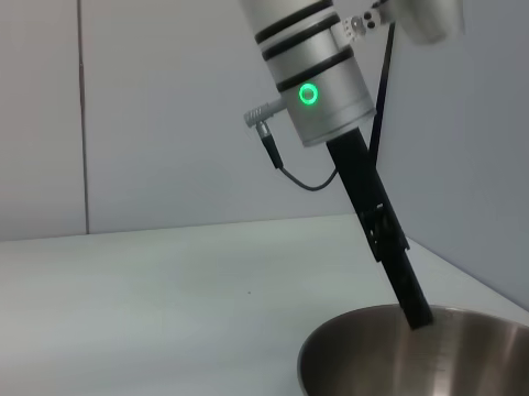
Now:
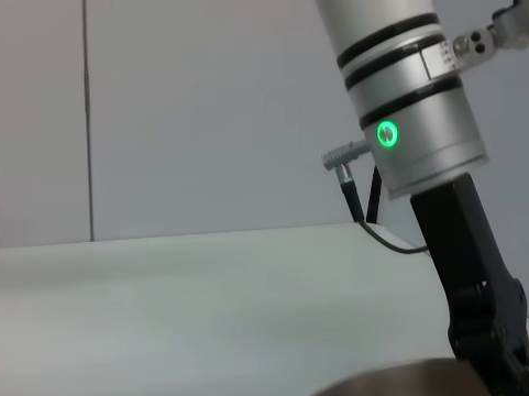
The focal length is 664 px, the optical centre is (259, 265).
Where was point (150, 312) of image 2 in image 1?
[150, 304]
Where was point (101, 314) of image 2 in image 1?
[102, 306]
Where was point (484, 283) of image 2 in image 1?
moved
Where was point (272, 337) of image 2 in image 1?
[272, 326]
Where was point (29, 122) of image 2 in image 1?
[24, 114]
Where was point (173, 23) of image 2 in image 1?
[167, 14]
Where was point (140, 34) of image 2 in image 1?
[134, 25]
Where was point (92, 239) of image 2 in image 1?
[88, 231]
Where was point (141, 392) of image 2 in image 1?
[145, 383]
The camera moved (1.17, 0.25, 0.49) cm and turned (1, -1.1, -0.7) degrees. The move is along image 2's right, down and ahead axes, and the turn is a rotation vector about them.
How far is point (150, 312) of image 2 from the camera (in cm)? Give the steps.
In image 1: (150, 304)
Lens distortion: small
With the camera's turn undone = (150, 304) rotated by (-1, 1.1, 0.7) degrees = (162, 314)
Parallax in x = 162 - 150 = 12 px
Pixels from centre = 162 - 259 = -97 px
Depth = (focal length * move right - pixels from centre * move ahead) / parallax = (664 * 1.17 - (-97) * 0.49) / 12 = (776.88 - (-47.53)) / 12 = 824.41 / 12 = 68.7 cm
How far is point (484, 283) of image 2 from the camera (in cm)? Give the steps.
In image 1: it moved, so can't triangulate
Estimated depth ≈ 35.8 cm
